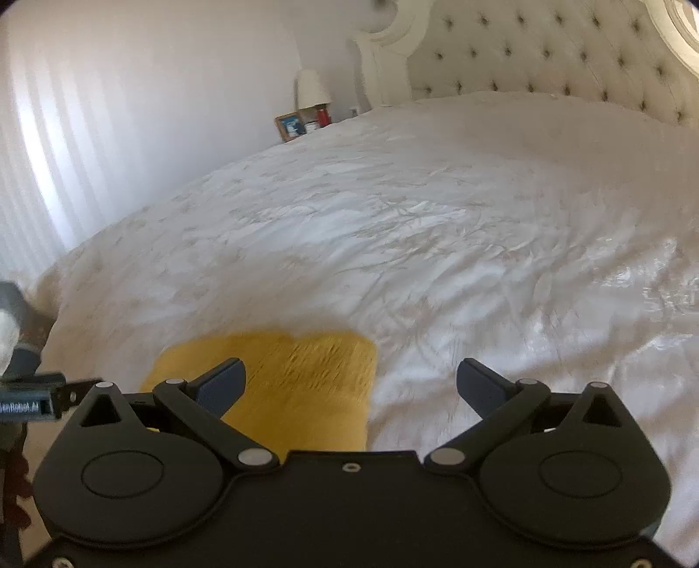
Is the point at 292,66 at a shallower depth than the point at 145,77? no
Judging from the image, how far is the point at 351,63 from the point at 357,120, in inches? 23.6
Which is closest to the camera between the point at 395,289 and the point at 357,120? point at 395,289
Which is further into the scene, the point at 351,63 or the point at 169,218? point at 351,63
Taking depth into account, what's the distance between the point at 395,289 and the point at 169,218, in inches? 23.6
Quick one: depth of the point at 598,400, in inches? 2.7
